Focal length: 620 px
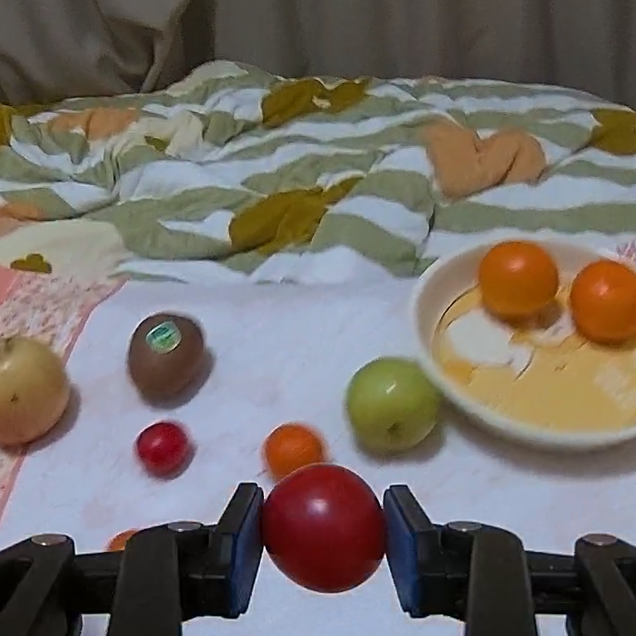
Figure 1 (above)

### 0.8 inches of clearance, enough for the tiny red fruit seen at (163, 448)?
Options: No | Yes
No

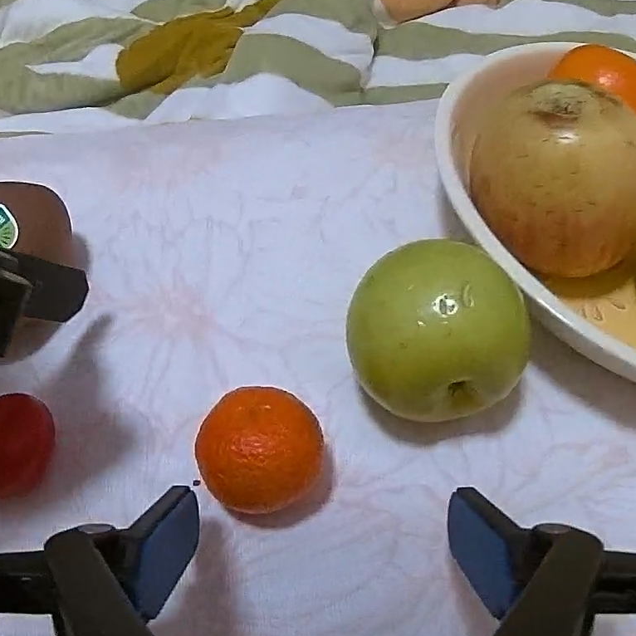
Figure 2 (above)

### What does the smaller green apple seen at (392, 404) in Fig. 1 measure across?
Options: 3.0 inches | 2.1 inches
2.1 inches

